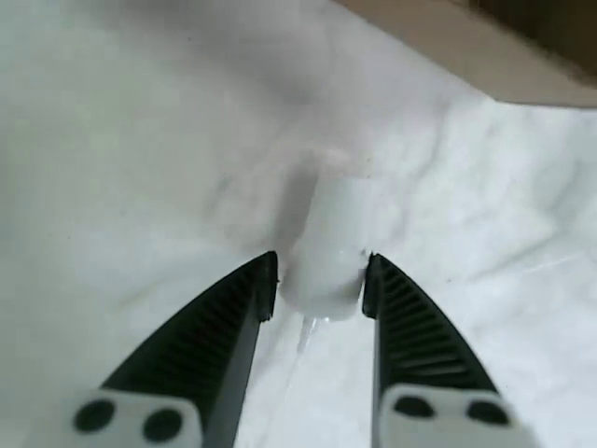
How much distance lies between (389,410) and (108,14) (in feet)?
0.415

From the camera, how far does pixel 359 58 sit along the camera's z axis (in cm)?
12.2

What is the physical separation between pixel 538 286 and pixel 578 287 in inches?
0.51

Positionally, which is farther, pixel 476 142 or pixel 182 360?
pixel 476 142

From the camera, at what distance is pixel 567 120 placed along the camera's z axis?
12.5 cm

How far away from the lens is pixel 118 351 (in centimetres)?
14.8

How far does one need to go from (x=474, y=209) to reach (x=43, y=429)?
12.1 centimetres

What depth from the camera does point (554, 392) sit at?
0.148 metres

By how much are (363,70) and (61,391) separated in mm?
152

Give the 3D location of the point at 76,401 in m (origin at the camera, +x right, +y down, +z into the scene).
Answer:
(-0.040, 0.031, 0.075)

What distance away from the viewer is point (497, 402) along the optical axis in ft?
0.253

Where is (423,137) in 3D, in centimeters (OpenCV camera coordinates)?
(3.6, -2.6, 12.7)

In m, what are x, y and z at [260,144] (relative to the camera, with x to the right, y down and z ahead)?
(-0.014, -0.025, 0.129)

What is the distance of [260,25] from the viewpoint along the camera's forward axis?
0.398 feet

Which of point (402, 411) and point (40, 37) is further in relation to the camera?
point (40, 37)

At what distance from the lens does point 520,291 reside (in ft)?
0.454

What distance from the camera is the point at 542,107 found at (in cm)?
12.4

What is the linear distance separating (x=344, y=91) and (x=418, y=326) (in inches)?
2.75

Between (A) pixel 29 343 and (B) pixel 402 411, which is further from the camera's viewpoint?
(A) pixel 29 343

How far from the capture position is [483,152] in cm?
12.8

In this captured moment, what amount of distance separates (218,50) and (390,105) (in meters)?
0.053
